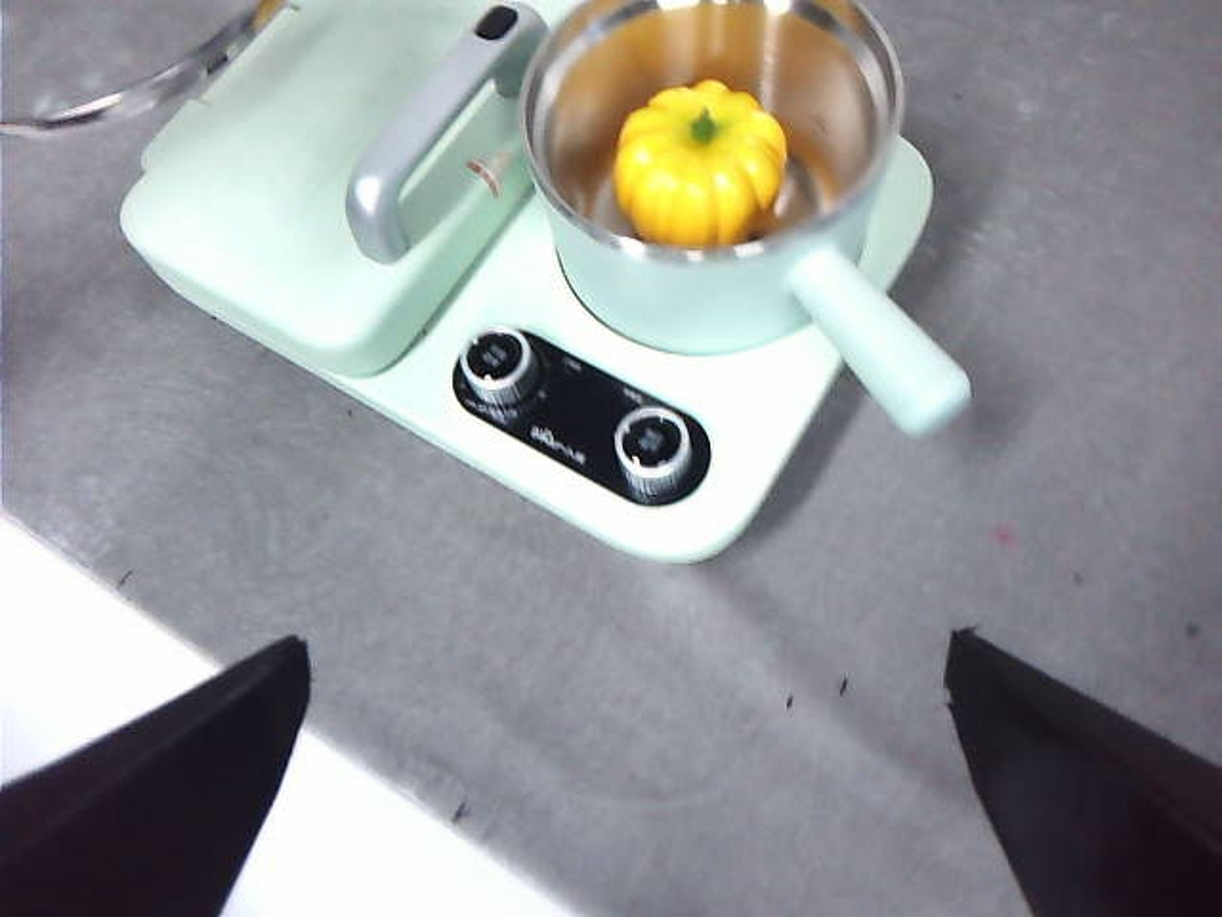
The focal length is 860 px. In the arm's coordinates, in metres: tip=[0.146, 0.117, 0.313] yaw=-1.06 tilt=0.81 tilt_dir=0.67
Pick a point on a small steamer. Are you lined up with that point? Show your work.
Small steamer: pixel (684, 302)
Going straight down, the gripper lands at: (723, 794)
Gap right in the image ≈ -0.006 m
Gap up in the image ≈ 0.188 m
Image right, in the arm's axes = (cos(yaw), sin(yaw)) = (cos(-1.06), sin(-1.06)) = (0.489, -0.872)
Image up, in the arm's axes = (-sin(yaw), cos(yaw)) = (0.872, 0.489)
Move = gap right * image right + gap up * image up = -0.006 * (0.489, -0.872) + 0.188 * (0.872, 0.489) = (0.161, 0.097) m
Goal = tip + move = (0.146, 0.117) + (0.161, 0.097) = (0.307, 0.214) m
Length of the move = sqrt(0.161^2 + 0.097^2) = 0.188 m
Lined up (within 0.02 m)? 0.188 >= 0.02, so no
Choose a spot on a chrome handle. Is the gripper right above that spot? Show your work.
Chrome handle: pixel (411, 144)
Going straight down, the gripper lands at: (723, 794)
Gap right in the image ≈ -0.123 m
Gap up in the image ≈ 0.259 m
Image right, in the arm's axes = (cos(yaw), sin(yaw)) = (cos(-1.06), sin(-1.06)) = (0.489, -0.872)
Image up, in the arm's axes = (-sin(yaw), cos(yaw)) = (0.872, 0.489)
Move = gap right * image right + gap up * image up = -0.123 * (0.489, -0.872) + 0.259 * (0.872, 0.489) = (0.166, 0.234) m
Goal = tip + move = (0.146, 0.117) + (0.166, 0.234) = (0.312, 0.351) m
Length of the move = sqrt(0.166^2 + 0.234^2) = 0.287 m
Lined up (within 0.02 m)? 0.287 >= 0.02, so no
